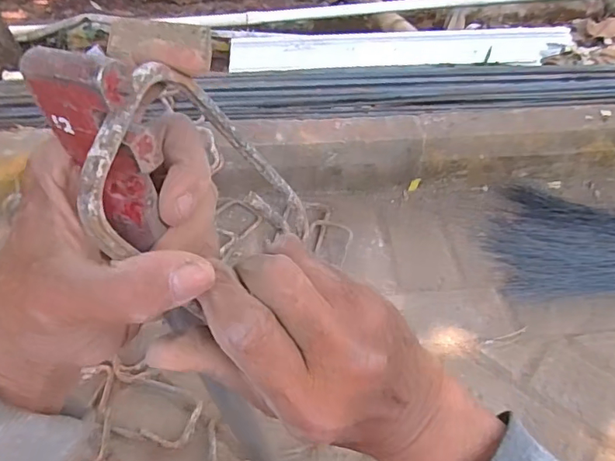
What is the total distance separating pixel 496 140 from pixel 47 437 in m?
0.811

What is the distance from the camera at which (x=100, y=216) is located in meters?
0.178

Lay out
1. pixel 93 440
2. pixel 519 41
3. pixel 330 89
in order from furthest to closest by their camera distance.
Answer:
pixel 519 41 > pixel 330 89 > pixel 93 440

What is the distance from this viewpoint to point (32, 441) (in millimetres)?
237

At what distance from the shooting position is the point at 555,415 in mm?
659

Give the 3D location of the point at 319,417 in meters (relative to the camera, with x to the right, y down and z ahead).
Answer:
(0.005, 0.074, 0.202)

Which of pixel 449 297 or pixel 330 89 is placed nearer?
pixel 449 297

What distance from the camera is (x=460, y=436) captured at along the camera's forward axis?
0.254 m

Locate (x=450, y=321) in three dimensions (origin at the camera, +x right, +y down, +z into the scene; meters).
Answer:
(0.213, 0.135, 0.762)

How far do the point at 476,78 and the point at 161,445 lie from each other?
2.609 ft

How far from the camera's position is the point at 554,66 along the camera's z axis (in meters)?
1.020

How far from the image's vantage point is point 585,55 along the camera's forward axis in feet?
3.461

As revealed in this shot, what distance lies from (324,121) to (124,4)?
1.109 meters

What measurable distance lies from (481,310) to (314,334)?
0.623 meters

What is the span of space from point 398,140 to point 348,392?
697mm

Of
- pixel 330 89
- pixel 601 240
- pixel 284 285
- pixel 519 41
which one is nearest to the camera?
pixel 284 285

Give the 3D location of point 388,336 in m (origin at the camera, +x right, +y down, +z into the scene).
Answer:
(0.035, 0.046, 0.222)

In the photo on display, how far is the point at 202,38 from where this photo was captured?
3.484ft

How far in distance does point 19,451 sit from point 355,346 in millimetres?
162

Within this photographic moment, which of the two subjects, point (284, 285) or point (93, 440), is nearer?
point (284, 285)

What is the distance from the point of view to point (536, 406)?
66.9cm

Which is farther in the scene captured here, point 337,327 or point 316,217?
point 316,217

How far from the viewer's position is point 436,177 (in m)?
0.900
